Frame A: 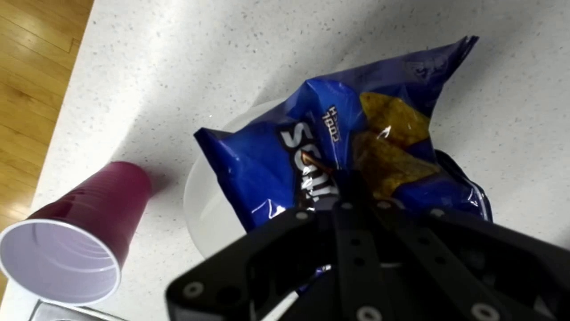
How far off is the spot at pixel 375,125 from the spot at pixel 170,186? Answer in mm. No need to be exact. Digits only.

276

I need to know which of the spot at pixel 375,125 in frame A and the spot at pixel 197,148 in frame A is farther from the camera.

spot at pixel 197,148 in frame A

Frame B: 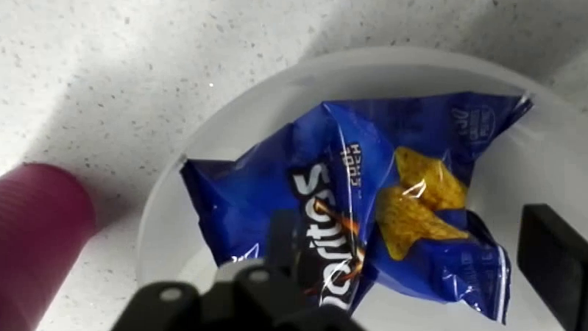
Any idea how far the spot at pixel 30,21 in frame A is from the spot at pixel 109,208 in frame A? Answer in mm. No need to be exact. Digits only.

1218

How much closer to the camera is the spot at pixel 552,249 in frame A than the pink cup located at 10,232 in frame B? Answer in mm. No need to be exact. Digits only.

153

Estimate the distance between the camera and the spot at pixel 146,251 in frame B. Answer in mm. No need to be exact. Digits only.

218

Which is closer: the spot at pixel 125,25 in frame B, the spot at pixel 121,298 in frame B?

spot at pixel 125,25 in frame B

